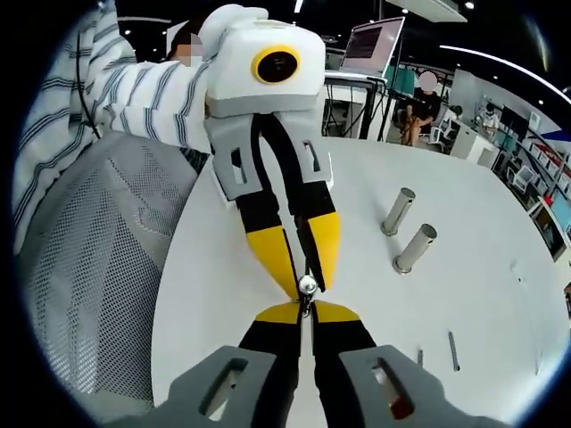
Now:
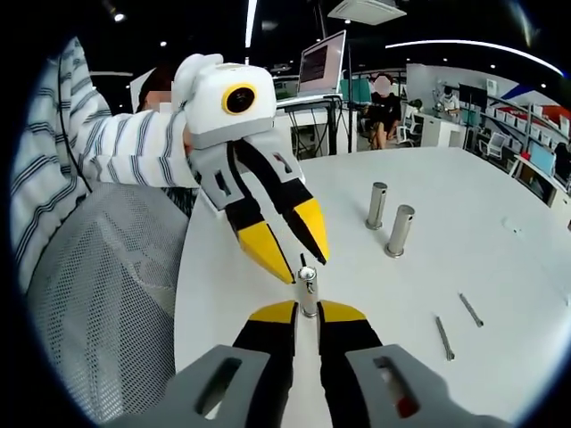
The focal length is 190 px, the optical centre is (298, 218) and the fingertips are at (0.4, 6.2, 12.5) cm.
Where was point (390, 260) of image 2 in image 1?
[396, 275]
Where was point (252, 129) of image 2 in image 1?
[285, 105]
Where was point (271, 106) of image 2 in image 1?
[315, 83]
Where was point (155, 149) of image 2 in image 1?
[173, 105]
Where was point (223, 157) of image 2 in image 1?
[246, 131]
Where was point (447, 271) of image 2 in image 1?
[446, 303]
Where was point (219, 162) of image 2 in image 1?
[239, 137]
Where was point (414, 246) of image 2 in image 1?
[423, 266]
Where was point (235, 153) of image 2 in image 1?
[260, 130]
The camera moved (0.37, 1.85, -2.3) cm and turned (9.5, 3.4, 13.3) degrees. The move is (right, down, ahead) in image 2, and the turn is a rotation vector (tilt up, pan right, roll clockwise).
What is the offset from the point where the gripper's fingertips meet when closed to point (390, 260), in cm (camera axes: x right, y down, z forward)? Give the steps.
Match in image 1: (396, 275)
Lens distortion: large, but it mostly cancels out here
Corrected for the turn = (396, 275) rotated by (-9.5, -3.4, -13.3) degrees = (401, 285)
Shift in y = 285 - 260 = 25 px
Pixels from centre = 285 - 218 = 67 px
Depth = (focal length * move down - pixels from centre * move ahead) / shift = (190 * 1.85 - 67 * (-2.3)) / 25 = (351.5 - (-154.1)) / 25 = 505.6 / 25 = 20.2 cm
Right of the camera: about 10.9 cm
Down from the camera: about 5.1 cm
From the fingertips = (right, down, depth) - fingertips = (10.9, 5.1, 20.2) - (0.4, 6.2, 12.5) = (10.5, -1.1, 7.7) cm
Between the fingers? no
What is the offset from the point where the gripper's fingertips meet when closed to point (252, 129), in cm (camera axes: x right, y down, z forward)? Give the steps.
Match in image 1: (285, 105)
Lens distortion: too large to triangulate
Depth: about 14.8 cm
Right of the camera: about -4.0 cm
Down from the camera: about -7.7 cm
From the fingertips = (right, down, depth) - fingertips = (-4.0, -7.7, 14.8) - (0.4, 6.2, 12.5) = (-4.4, -13.9, 2.3) cm
Between the fingers? no
